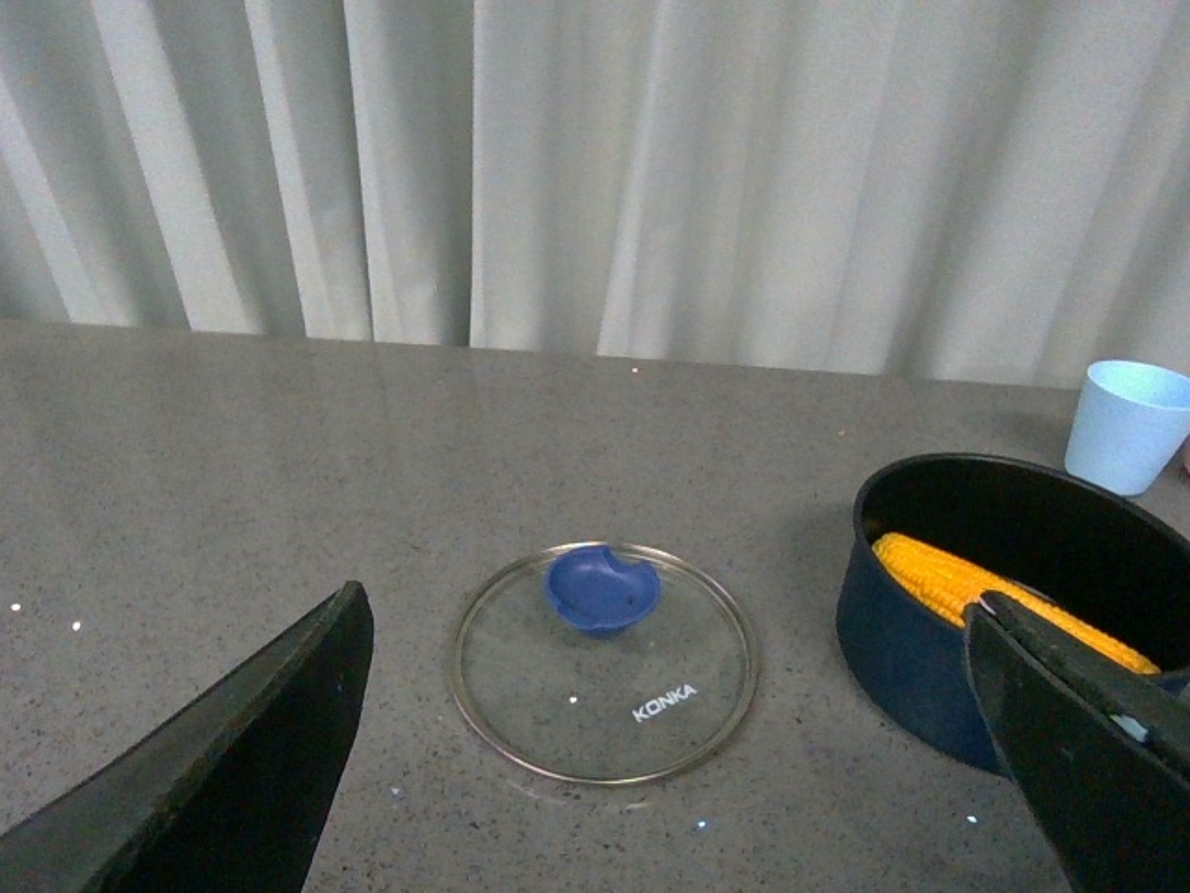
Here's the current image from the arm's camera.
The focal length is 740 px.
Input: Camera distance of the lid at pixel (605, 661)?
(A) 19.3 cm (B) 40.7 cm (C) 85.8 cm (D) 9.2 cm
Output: (B) 40.7 cm
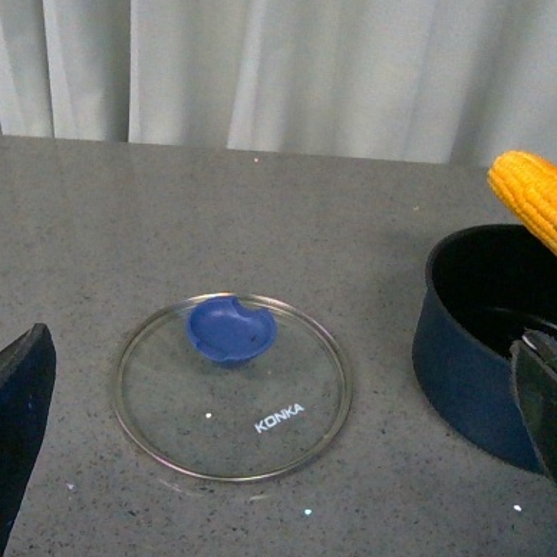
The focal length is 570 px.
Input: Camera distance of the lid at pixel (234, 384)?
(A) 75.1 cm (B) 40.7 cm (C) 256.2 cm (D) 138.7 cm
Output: (B) 40.7 cm
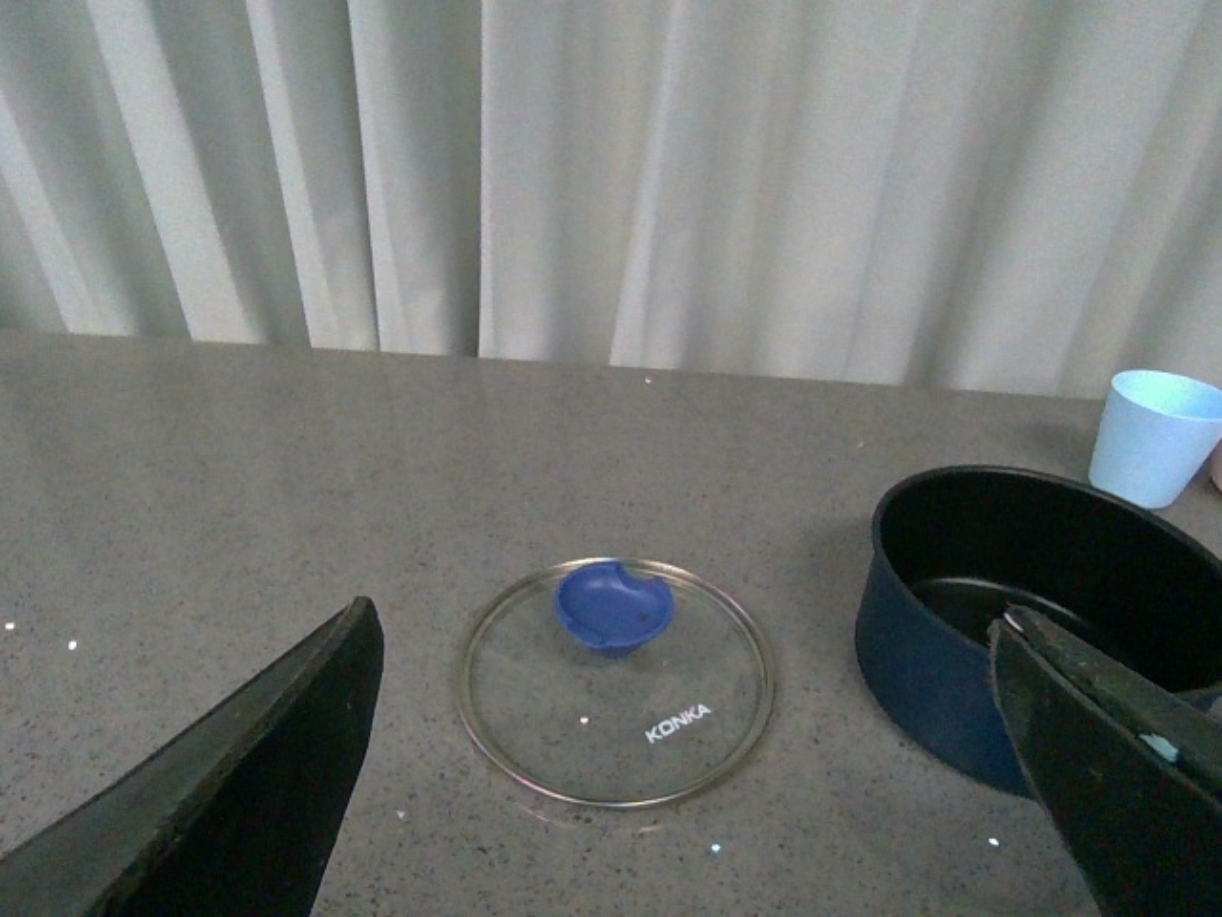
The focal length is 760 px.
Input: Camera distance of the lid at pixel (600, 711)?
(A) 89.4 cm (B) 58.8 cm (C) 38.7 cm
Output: (C) 38.7 cm
